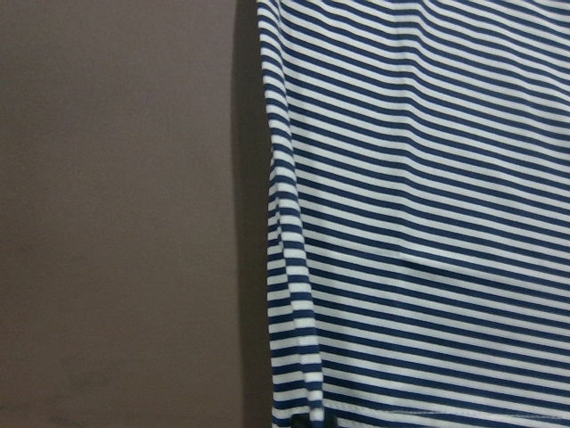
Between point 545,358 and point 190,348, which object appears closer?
point 190,348

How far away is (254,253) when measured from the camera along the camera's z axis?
182 millimetres

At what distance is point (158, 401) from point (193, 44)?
154mm

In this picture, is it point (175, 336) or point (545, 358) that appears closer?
point (175, 336)

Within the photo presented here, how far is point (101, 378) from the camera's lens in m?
0.166

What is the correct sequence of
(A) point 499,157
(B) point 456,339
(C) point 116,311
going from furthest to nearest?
1. (A) point 499,157
2. (B) point 456,339
3. (C) point 116,311

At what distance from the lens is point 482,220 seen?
0.695 ft

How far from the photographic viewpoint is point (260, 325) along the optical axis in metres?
0.179

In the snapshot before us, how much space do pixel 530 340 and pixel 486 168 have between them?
0.089m

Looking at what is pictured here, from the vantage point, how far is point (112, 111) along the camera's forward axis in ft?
0.582

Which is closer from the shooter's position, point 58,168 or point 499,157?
point 58,168

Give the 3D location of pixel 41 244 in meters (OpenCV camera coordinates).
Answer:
(-0.099, 0.011, 0.167)

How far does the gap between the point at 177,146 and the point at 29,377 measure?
0.109 metres

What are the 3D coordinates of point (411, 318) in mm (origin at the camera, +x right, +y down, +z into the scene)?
(59, 48, 193)

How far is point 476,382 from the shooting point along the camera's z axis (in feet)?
0.641

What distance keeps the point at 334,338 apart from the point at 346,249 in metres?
0.040

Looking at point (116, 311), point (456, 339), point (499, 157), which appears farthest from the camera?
point (499, 157)

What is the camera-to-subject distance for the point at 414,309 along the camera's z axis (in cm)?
19.5

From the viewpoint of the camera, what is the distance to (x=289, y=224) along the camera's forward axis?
16.1cm

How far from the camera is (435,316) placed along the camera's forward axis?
19.7 cm

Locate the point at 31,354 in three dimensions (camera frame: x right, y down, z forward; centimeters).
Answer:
(-10.0, 5.4, 16.2)

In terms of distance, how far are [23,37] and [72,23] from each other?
0.81 inches

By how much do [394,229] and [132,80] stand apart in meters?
0.137
